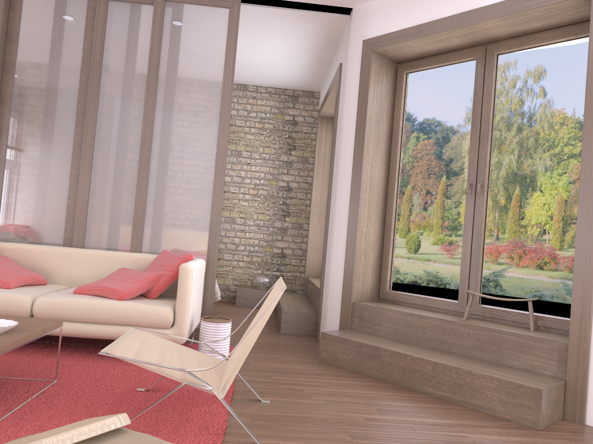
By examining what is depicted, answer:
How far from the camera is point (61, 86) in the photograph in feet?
15.8

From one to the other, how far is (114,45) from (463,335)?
399 cm

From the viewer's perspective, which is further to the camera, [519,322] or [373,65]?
[373,65]

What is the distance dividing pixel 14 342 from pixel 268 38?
14.4 ft

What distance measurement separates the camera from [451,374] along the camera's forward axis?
3.43m

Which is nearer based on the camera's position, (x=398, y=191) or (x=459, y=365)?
(x=459, y=365)

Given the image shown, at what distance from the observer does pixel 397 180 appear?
15.8 ft

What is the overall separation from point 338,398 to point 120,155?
9.82 ft

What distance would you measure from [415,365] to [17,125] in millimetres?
4097

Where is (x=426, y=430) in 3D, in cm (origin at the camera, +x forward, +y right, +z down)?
(284, 72, 115)

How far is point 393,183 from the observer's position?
4812 mm

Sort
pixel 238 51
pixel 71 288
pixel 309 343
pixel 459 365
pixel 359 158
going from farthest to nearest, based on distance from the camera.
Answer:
pixel 238 51 > pixel 309 343 > pixel 359 158 > pixel 71 288 > pixel 459 365

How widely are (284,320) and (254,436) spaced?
2.95m

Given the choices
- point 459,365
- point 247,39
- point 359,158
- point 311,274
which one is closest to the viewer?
point 459,365

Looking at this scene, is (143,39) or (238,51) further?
(238,51)

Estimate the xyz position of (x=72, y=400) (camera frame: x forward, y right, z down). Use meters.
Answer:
(2.78, -1.21, 0.97)

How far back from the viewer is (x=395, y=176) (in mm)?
4804

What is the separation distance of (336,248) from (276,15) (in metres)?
2.45

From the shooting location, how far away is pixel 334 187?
5.14 m

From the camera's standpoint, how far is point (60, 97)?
15.8 feet

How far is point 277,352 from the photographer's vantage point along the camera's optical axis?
446cm

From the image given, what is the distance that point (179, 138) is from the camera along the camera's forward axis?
4.78 metres

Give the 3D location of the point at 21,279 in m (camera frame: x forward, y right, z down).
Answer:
(3.99, -2.13, 0.45)
